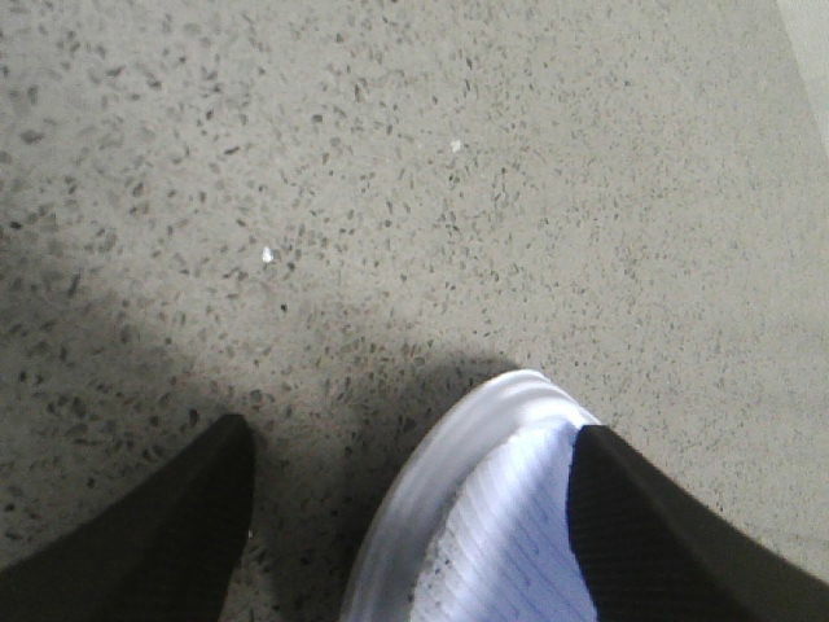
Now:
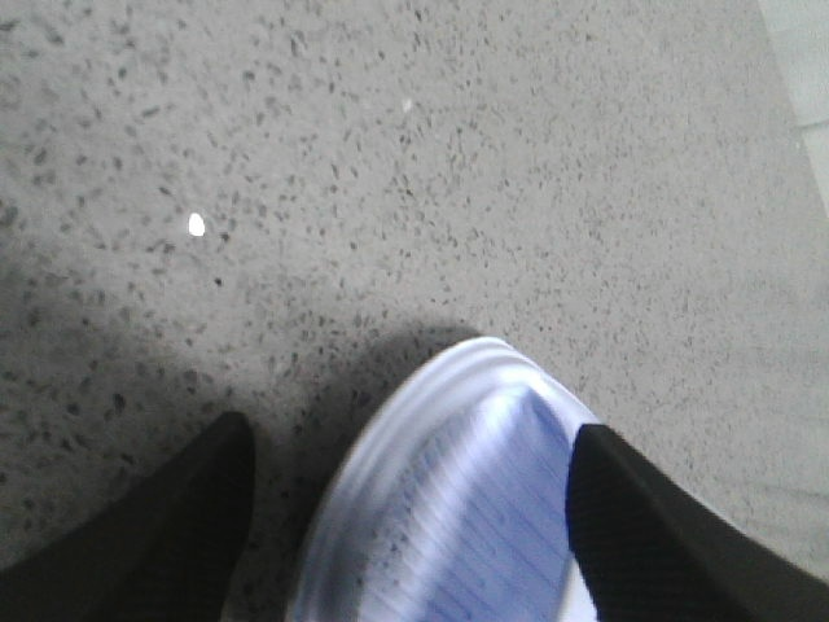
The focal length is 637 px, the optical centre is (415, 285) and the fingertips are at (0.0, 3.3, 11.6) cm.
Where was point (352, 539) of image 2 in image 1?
[404, 558]
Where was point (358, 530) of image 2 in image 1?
[409, 549]
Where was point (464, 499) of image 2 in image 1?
[502, 528]
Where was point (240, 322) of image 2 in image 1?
[301, 346]
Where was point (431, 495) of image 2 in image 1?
[473, 522]
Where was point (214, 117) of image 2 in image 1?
[286, 156]
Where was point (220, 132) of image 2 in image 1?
[291, 170]
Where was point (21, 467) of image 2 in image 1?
[106, 472]
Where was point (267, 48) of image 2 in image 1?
[334, 93]
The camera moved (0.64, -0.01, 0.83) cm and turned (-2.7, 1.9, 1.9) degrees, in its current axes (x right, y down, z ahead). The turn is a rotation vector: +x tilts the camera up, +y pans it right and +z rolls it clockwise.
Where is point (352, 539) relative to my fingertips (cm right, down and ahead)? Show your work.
Same point in image 1: (404, 558)
Lens distortion: small
With the camera's turn undone = (404, 558) rotated by (2.7, -1.9, -1.9) degrees = (392, 524)
Disparity in x = 392 - 352 = 40 px
Pixels from centre = 392 - 415 = -23 px
Depth = (focal length · move right - pixels from centre · move ahead) / disparity = (637 · 0.64 - (-23) · 0.83) / 40 = (407.68 - (-19.09)) / 40 = 426.77 / 40 = 10.7 cm
Right of the camera = (x - centre x) · depth / focal length = (352 - 415) · 10.7 / 637 = -1.1 cm
Down from the camera = (y - centre y) · depth / focal length = (539 - 285) · 10.7 / 637 = 4.3 cm
Offset = (right, down, depth) - fingertips = (-1.1, 4.3, 10.7) - (0.0, 3.3, 11.6) = (-1.1, 1.0, -0.9) cm
Would closing now pinch that exact spot? yes
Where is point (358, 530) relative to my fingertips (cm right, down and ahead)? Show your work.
Same point in image 1: (409, 549)
Lens distortion: small
With the camera's turn undone = (409, 549) rotated by (2.7, -1.9, -1.9) degrees = (396, 515)
Disparity in x = 396 - 358 = 38 px
Pixels from centre = 396 - 415 = -19 px
Depth = (focal length · move right - pixels from centre · move ahead) / disparity = (637 · 0.64 - (-19) · 0.83) / 38 = (407.68 - (-15.77)) / 38 = 423.45 / 38 = 11.1 cm
Right of the camera = (x - centre x) · depth / focal length = (358 - 415) · 11.1 / 637 = -1.0 cm
Down from the camera = (y - centre y) · depth / focal length = (530 - 285) · 11.1 / 637 = 4.3 cm
Offset = (right, down, depth) - fingertips = (-1.0, 4.3, 11.1) - (0.0, 3.3, 11.6) = (-1.0, 1.0, -0.5) cm
Would closing now pinch that exact spot? yes
